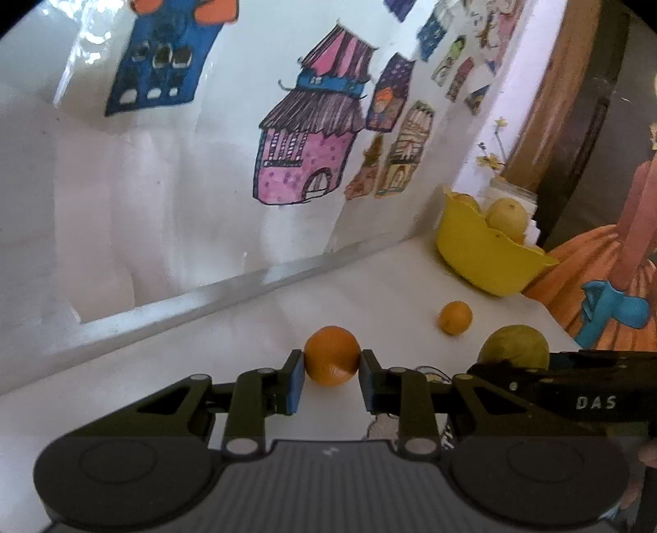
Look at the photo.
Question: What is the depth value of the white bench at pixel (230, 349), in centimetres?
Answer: Approximately 16.8 cm.

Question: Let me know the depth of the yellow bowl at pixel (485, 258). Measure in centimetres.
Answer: Approximately 36.9 cm.

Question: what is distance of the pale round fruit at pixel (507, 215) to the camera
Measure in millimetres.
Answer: Approximately 321 mm.

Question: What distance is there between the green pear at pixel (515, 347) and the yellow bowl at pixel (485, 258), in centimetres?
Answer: Approximately 22.7 cm.

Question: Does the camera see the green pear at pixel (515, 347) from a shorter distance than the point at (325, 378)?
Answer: No.

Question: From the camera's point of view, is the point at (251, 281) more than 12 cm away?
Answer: Yes.

